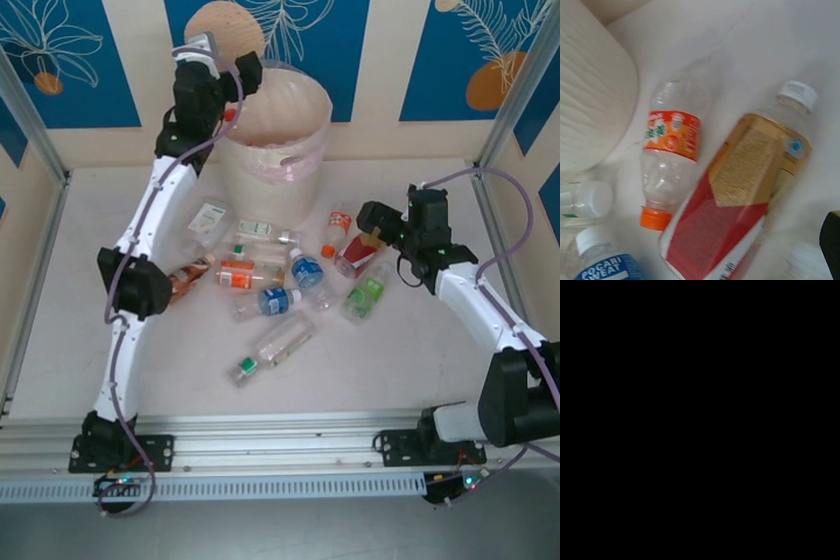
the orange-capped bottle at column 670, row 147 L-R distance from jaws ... Left by 0.4 inches
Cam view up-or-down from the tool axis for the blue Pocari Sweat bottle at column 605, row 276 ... Down
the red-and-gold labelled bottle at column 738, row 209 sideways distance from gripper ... Right by 1.6 inches
